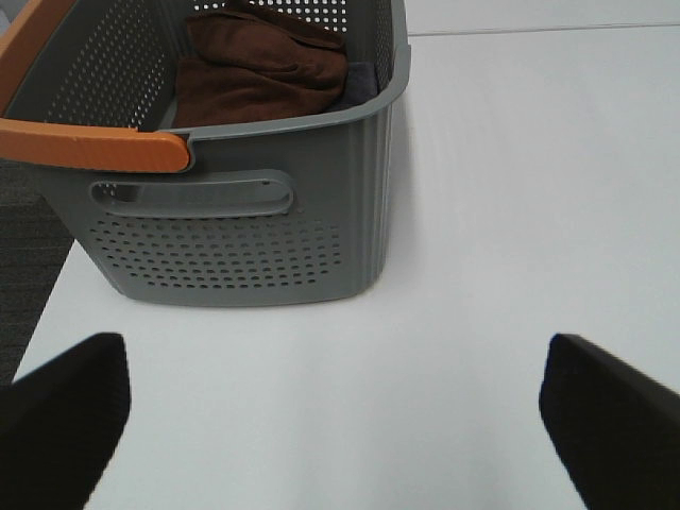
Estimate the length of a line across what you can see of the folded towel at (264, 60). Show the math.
Actual size ≈ 17.2 cm
Endpoints: (177, 68), (345, 54)
Apparent size = sqrt((345 - 177)^2 + (68 - 54)^2) = 169 px
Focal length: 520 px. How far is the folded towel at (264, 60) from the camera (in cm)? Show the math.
Depth = focal length * actual size / apparent size = 520 * 17.2 / 169 = 52.9 cm
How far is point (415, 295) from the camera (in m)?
0.39
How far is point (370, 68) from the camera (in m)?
0.53
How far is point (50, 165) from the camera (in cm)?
27.0
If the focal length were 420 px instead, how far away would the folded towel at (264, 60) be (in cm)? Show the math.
Depth = focal length * actual size / apparent size = 420 * 17.2 / 169 = 42.7 cm
